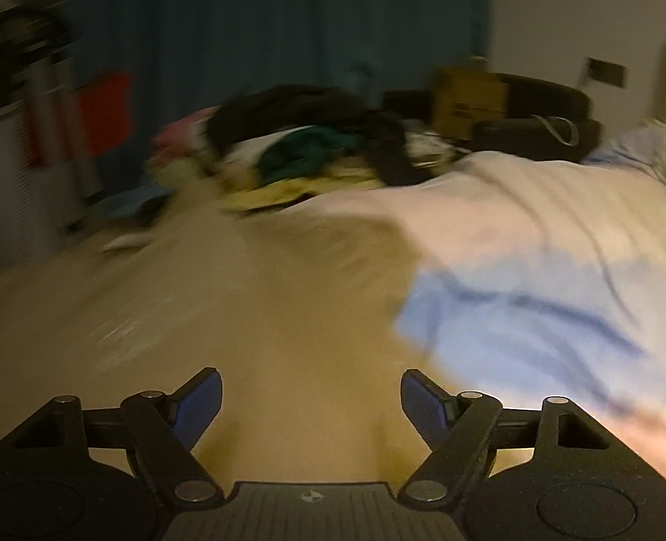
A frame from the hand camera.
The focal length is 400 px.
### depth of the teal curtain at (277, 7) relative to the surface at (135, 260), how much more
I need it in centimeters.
The depth of the teal curtain at (277, 7) exceeds that of the surface at (135, 260) by 86.9 centimetres.

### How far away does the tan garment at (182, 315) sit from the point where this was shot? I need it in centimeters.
From the lens, the tan garment at (182, 315) is about 26.3 centimetres away.

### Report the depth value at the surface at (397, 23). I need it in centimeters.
The distance from the camera to the surface at (397, 23) is 140.6 centimetres.

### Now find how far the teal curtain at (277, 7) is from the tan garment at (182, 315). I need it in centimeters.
The teal curtain at (277, 7) lies at a distance from the tan garment at (182, 315) of about 133.9 centimetres.

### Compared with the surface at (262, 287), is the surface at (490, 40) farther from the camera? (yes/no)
Yes.

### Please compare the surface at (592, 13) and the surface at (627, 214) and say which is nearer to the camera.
Out of the surface at (592, 13) and the surface at (627, 214), closest to the camera is the surface at (627, 214).

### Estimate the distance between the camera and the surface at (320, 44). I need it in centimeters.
Looking through the camera, the surface at (320, 44) is about 129.4 centimetres away.

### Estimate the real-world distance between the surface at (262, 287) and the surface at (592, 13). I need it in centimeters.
Measured point to point, the surface at (262, 287) and the surface at (592, 13) are 168.6 centimetres apart.

